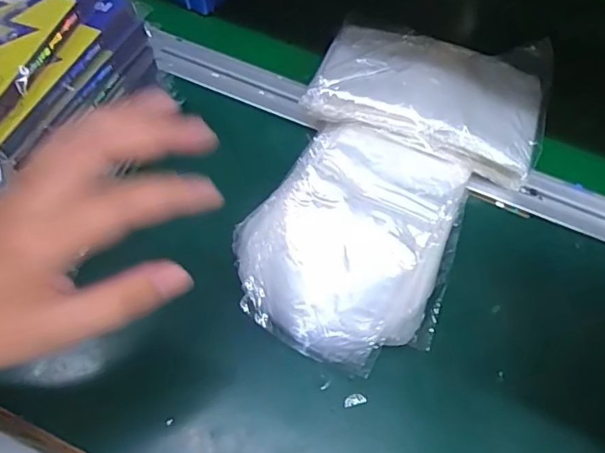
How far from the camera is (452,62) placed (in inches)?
18.17

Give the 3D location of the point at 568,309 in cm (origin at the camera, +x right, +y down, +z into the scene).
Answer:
(20.4, 6.4, 41.8)

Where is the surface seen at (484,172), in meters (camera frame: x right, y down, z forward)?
(0.147, -0.044, 0.442)

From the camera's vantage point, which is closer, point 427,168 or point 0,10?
point 0,10

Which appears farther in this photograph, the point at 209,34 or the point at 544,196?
the point at 209,34

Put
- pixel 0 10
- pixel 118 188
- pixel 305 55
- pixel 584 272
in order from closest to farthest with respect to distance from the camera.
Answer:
1. pixel 118 188
2. pixel 0 10
3. pixel 584 272
4. pixel 305 55

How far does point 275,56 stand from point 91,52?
22.3cm

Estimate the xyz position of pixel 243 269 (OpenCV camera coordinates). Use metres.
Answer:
(-0.039, 0.029, 0.365)

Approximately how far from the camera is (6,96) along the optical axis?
311mm

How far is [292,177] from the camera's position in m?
0.412

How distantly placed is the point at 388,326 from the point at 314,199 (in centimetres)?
10.7

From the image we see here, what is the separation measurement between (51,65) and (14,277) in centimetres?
16.8

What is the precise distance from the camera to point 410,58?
0.457 meters

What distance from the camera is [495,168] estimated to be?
430 millimetres

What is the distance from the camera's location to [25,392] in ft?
1.213

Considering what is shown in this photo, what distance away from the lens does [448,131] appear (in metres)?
0.422

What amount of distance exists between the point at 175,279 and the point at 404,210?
206mm

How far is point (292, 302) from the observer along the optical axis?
0.377 m

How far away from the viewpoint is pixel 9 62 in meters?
0.318

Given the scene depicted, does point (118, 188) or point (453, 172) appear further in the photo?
point (453, 172)

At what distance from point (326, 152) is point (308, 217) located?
6.0cm

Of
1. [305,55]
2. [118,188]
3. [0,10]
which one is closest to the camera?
[118,188]

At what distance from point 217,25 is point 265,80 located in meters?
0.089
